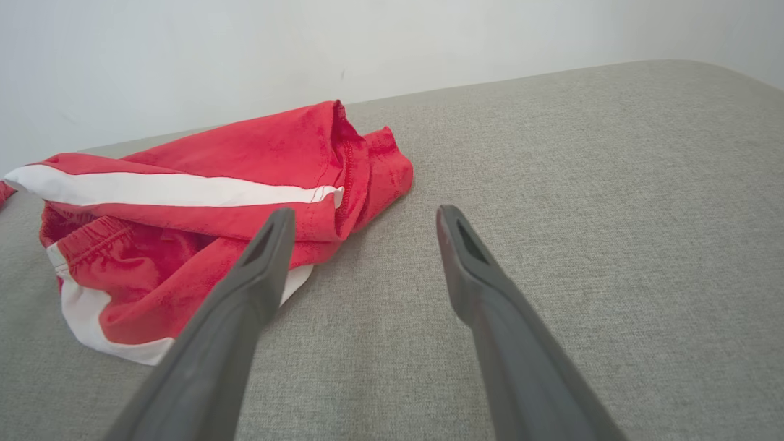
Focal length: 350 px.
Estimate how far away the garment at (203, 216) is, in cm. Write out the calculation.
Real size: about 23.9 cm
Edge pixels: (59, 277), (393, 136)
Size in pixels = sqrt((393 - 59)^2 + (277 - 136)^2) = 363 px
Distance = focal length * real size / size in pixels = 350 * 23.9 / 363 = 23.0 cm
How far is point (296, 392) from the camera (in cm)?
17.4
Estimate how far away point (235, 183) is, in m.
0.232
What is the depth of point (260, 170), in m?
0.255
